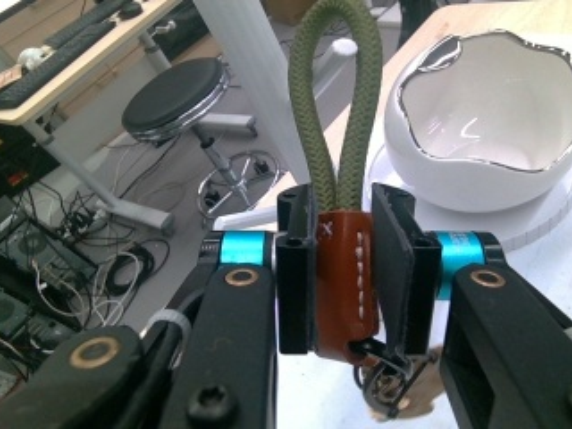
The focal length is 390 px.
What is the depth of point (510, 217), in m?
0.282
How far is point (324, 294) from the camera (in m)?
0.100
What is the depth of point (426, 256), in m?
0.080
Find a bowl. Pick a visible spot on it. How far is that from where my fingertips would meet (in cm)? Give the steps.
Where the fingertips would meet: pixel (342, 240), depth ≈ 11.4 cm
Bowl: pixel (487, 120), depth ≈ 30.7 cm
Forward = object depth - fingertip depth = 30.7 - 11.4 = 19.3 cm
Right of the fingertips ≈ 13.2 cm
Down from the fingertips ≈ -8.2 cm
Distance = √(forward² + right² + down²) = √(19.3² + 13.2² + (-8.2)²) = 24.8 cm
